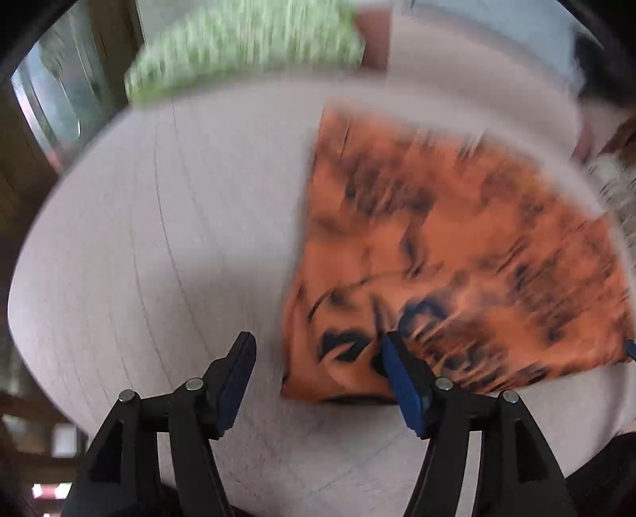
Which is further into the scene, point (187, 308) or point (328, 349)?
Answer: point (187, 308)
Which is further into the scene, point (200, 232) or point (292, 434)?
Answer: point (200, 232)
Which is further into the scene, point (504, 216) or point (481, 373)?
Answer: point (504, 216)
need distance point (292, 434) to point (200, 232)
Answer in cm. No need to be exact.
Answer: 17 cm
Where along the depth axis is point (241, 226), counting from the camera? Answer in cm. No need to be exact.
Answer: 19 cm
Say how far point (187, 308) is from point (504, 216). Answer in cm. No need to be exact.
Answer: 28 cm
